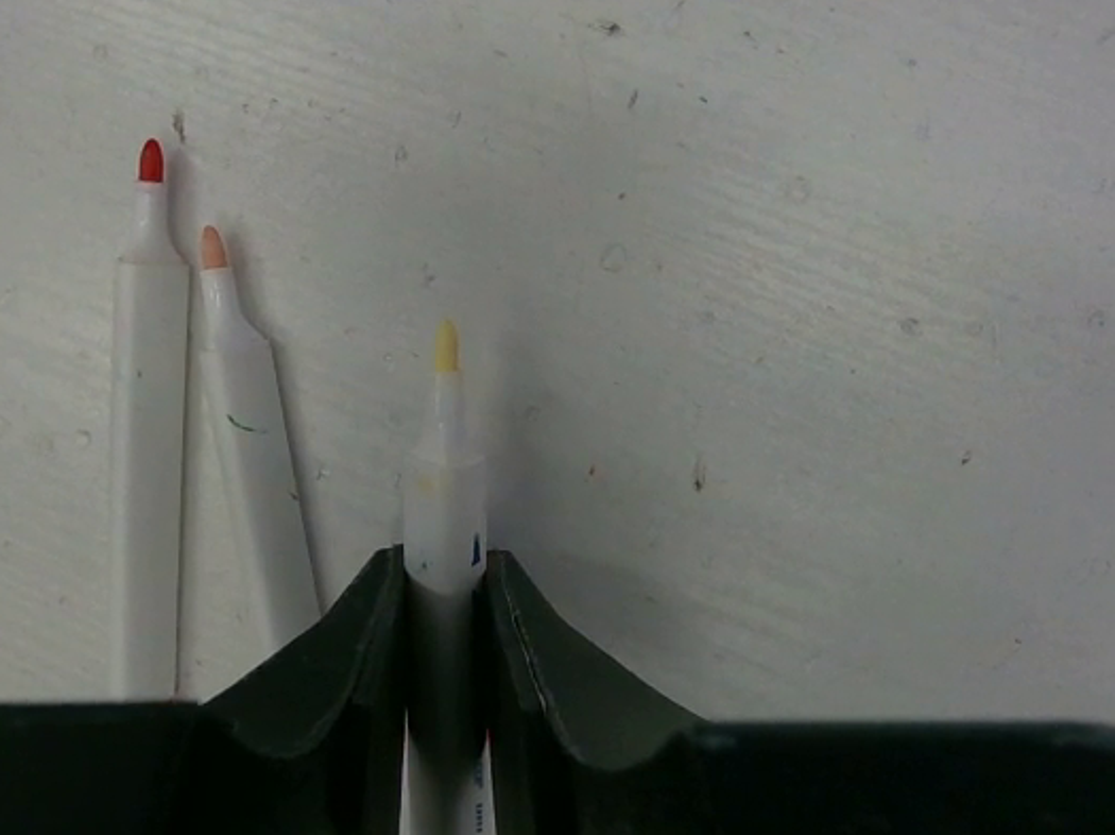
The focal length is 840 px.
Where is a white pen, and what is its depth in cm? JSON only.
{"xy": [149, 270], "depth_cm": 14.1}
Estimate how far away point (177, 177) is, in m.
0.142
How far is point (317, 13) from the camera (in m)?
0.133
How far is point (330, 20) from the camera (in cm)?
13.3
